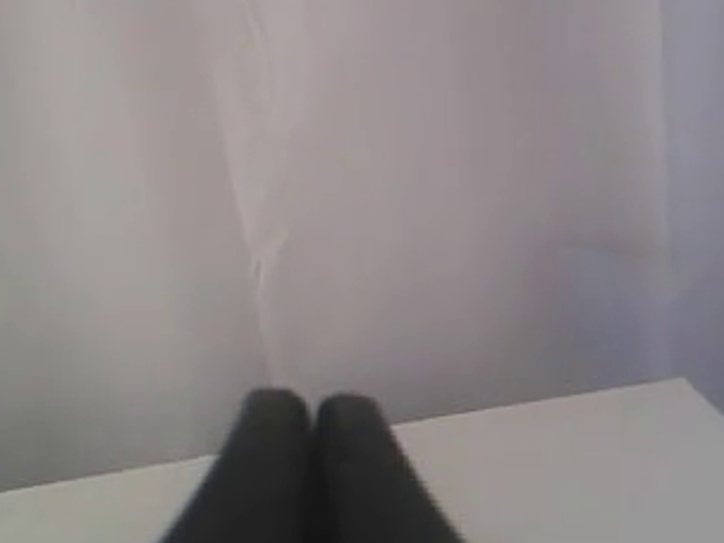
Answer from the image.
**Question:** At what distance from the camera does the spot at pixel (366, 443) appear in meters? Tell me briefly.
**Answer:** 0.094 m.

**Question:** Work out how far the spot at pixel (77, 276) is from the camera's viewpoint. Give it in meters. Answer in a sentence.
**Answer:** It's about 0.731 m away.

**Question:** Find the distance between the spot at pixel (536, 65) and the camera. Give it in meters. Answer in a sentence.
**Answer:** The depth is 0.702 m.

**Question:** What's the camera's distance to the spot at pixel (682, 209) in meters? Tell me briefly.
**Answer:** 0.739 m from the camera.

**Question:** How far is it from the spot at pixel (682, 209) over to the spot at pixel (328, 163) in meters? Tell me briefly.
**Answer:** Around 0.221 m, point to point.

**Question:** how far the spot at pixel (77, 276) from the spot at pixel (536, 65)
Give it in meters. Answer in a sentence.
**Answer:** It's about 0.310 m.

